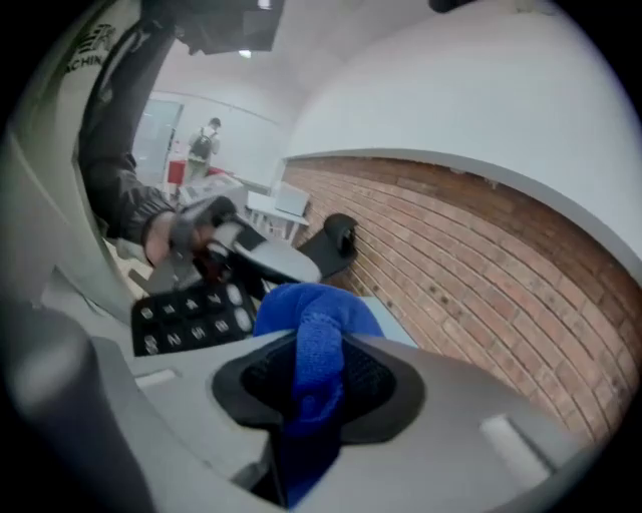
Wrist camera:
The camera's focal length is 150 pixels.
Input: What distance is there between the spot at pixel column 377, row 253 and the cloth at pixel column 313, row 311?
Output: About 727 mm, straight-line.
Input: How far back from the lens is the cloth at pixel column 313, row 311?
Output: That's 99 mm.
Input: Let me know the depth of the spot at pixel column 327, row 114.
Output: Its depth is about 1334 mm.
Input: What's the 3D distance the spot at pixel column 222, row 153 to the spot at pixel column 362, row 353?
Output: ~3868 mm
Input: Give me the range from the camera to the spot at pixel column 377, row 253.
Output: Estimated at 761 mm.
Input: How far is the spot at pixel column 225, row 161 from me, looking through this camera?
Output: It's roughly 2574 mm from the lens.
